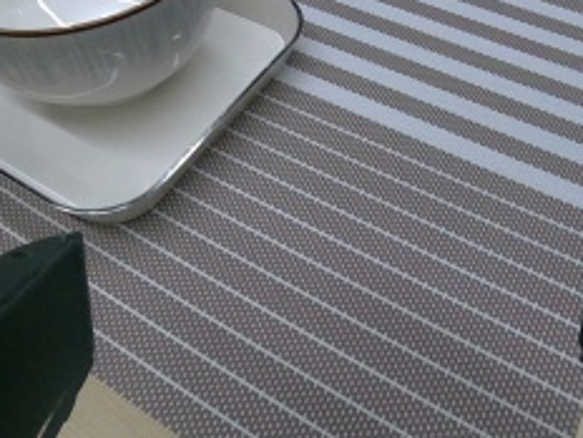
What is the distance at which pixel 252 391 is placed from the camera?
0.181 metres

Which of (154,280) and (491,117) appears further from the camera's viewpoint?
(491,117)

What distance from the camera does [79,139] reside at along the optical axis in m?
0.240

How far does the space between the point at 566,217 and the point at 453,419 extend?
0.096m

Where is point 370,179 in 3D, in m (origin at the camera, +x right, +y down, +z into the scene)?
(0.033, -0.016, 0.228)

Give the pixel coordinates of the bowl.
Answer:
[69, 1]

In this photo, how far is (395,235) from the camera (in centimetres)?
21.3

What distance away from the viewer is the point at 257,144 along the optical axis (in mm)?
239

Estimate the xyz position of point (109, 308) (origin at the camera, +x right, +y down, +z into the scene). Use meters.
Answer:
(-0.066, 0.032, 0.198)

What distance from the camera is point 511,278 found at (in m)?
0.202

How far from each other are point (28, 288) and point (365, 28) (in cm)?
24.7

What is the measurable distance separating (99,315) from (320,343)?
8.0 cm

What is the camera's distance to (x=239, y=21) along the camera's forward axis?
282 millimetres

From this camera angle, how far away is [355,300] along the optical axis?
0.198 metres

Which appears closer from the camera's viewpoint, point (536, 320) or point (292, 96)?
point (536, 320)

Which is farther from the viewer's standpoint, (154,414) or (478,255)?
(478,255)

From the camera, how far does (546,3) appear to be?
0.958ft

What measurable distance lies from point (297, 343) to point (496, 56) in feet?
0.579
